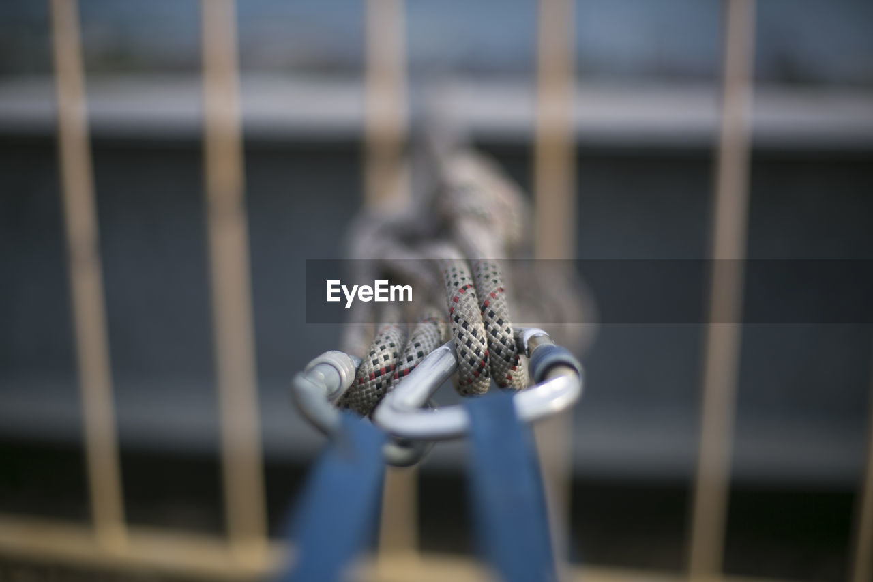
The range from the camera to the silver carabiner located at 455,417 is 312 mm.
